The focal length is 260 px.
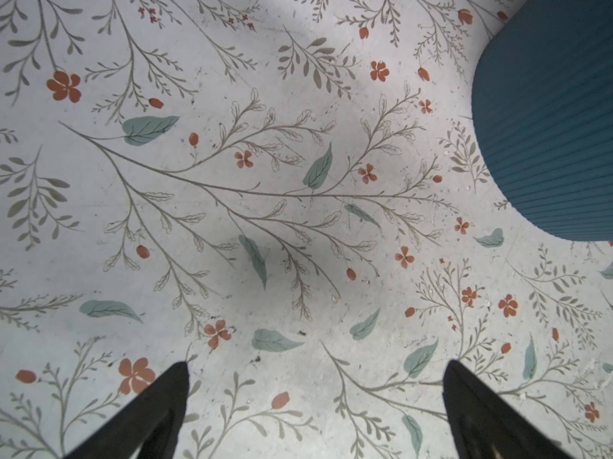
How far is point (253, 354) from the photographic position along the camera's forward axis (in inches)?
6.25

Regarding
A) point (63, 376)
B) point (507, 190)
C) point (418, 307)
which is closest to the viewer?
point (63, 376)

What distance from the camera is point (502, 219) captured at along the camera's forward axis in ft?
0.668

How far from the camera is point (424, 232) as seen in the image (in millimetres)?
190

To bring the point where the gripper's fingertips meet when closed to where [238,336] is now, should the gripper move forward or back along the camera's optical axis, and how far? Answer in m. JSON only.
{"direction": "forward", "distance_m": 0.065}

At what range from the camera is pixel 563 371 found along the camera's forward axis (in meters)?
0.196

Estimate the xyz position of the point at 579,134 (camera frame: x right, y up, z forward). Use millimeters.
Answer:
(158, 52, 144)

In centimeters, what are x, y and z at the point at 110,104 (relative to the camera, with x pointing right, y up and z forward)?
(-12.0, 7.2, 16.2)

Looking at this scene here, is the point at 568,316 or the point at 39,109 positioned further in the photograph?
the point at 568,316

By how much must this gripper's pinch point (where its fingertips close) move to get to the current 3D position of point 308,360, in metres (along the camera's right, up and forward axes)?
(-0.001, -0.027, 0.070)

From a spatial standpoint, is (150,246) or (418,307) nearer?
(150,246)

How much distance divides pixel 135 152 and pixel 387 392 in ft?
0.707

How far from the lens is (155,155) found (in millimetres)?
163

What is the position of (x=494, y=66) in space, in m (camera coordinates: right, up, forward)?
(0.145, 0.117, 0.194)

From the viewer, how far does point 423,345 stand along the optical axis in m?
0.178

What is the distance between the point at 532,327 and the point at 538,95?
159 millimetres

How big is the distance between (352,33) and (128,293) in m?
0.230

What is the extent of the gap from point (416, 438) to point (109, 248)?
223mm

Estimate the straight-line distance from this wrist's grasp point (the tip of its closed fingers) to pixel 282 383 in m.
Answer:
0.078

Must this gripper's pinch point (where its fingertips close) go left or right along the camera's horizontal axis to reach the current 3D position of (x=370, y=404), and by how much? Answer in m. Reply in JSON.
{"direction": "right", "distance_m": 0.040}

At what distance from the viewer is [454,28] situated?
22.0cm

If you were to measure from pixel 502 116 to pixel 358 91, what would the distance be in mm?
106

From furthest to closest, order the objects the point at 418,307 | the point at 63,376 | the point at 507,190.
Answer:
1. the point at 507,190
2. the point at 418,307
3. the point at 63,376

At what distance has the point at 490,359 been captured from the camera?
18.6cm

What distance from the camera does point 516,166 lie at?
0.186m

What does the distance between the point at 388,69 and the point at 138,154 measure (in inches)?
7.40
